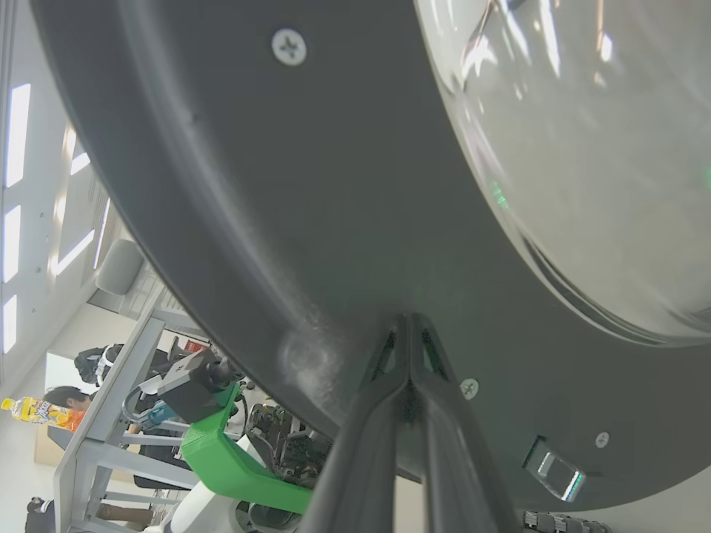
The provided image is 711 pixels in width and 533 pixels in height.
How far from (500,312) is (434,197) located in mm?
47

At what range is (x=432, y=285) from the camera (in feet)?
0.377

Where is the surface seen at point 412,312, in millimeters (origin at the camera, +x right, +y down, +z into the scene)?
(19, 15, 118)

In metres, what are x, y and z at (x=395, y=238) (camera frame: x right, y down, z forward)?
(0.012, -0.008, 0.112)

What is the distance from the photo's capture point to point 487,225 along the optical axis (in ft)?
0.392

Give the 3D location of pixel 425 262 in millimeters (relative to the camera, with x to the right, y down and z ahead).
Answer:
(22, -1, 114)

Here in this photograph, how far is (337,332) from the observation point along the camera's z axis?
0.109m

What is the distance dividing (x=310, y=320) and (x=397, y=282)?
0.094ft

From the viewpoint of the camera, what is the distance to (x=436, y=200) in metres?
0.114

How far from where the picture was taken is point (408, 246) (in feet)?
0.371

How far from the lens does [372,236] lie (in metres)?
0.110

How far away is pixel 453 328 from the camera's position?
0.118m

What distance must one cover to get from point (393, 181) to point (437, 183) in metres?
0.014

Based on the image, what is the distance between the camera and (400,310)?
11.6cm

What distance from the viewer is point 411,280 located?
11.3cm
